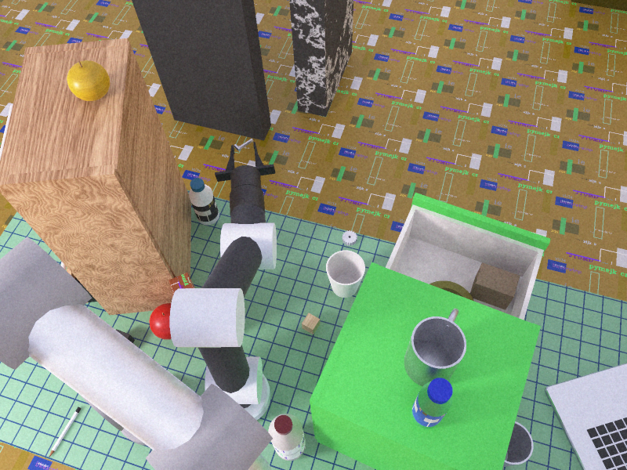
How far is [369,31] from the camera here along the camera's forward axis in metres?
2.630

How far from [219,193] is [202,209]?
921 mm

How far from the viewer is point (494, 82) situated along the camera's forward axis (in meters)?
2.445

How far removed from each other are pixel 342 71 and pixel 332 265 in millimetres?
1465

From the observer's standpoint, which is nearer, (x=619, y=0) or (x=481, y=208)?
(x=481, y=208)

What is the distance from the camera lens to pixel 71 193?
2.792ft

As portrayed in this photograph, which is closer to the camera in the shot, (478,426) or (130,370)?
(130,370)

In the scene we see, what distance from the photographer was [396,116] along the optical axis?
2365 millimetres

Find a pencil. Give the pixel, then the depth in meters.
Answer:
[65,431], 1.108 meters

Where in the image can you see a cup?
(345, 272)

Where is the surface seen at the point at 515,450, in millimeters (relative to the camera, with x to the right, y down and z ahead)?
(368, 393, 1034)

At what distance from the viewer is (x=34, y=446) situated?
1.101 meters

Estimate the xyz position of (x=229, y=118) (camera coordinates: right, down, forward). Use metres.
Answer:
(-0.336, -0.464, 2.262)

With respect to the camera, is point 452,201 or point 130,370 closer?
point 130,370

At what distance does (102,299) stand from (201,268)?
224mm

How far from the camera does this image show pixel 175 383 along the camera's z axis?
2.034 feet

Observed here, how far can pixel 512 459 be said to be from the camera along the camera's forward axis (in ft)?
3.373

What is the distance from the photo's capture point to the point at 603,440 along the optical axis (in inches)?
41.87

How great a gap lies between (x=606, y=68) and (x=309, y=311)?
1992 mm
